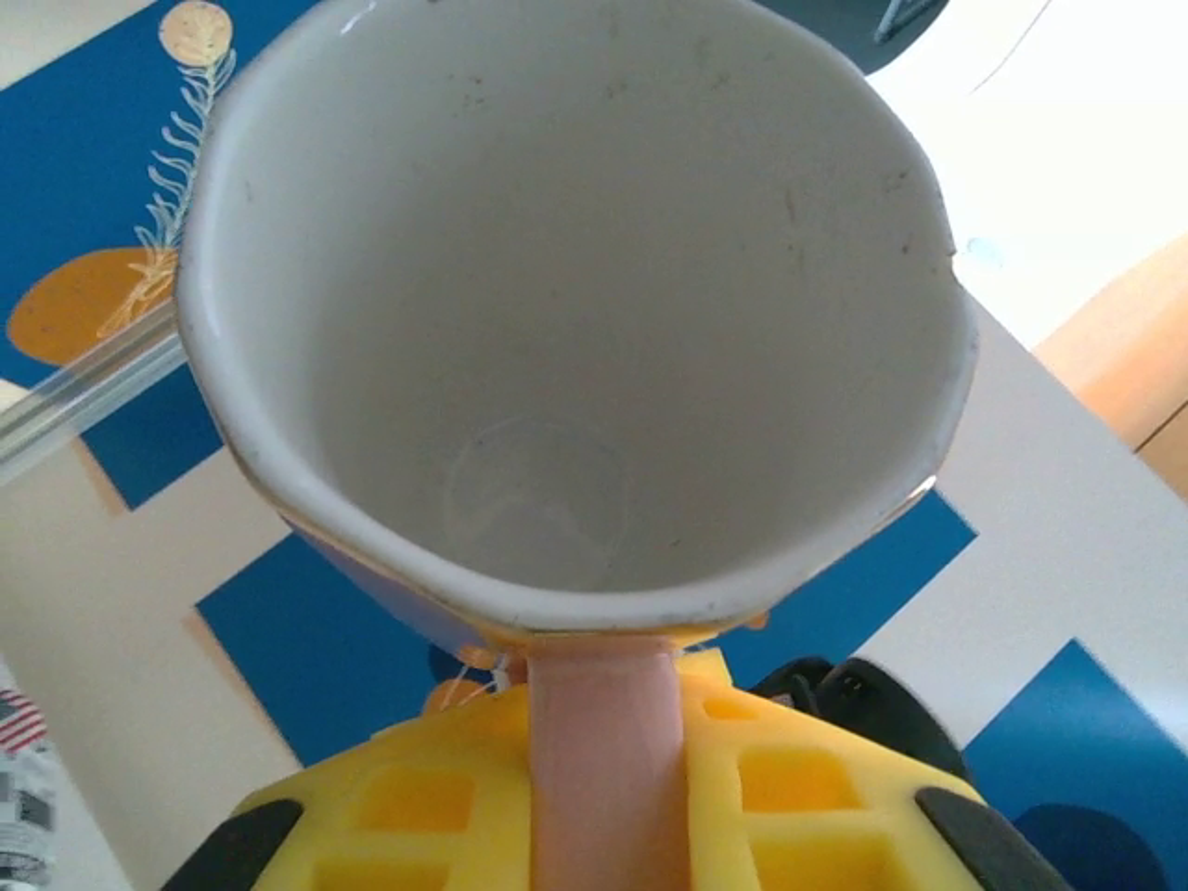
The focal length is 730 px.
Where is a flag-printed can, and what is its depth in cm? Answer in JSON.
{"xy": [34, 787], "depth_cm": 48.9}
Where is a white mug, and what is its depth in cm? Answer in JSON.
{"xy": [576, 310], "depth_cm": 13.7}
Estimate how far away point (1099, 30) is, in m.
1.521
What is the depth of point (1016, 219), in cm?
180.7
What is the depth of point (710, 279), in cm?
12.3
